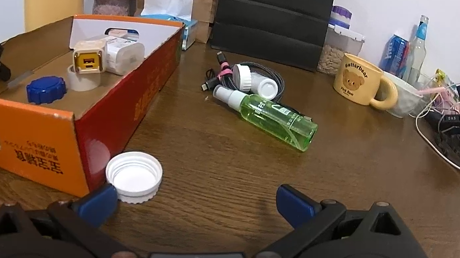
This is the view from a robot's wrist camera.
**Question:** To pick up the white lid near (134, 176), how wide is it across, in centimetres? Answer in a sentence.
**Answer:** The span of the white lid near (134, 176) from edge to edge is 4.1 centimetres.

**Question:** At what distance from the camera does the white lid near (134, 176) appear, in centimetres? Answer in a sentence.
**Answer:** The white lid near (134, 176) appears at a camera distance of 16.9 centimetres.

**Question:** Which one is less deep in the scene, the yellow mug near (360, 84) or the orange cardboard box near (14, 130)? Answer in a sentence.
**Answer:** Of the orange cardboard box near (14, 130) and the yellow mug near (360, 84), the one nearer the lens is the orange cardboard box.

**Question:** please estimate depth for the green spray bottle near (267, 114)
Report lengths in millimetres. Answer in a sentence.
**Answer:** The z-distance from the camera to the green spray bottle near (267, 114) is 251 millimetres.

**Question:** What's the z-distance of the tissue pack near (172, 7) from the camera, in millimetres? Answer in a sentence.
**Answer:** The z-distance from the camera to the tissue pack near (172, 7) is 504 millimetres.

